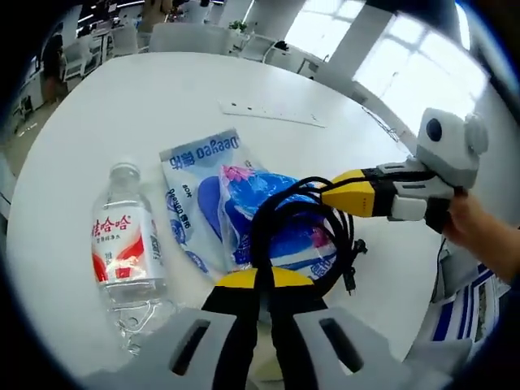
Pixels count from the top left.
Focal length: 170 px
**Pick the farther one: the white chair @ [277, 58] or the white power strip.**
white chair

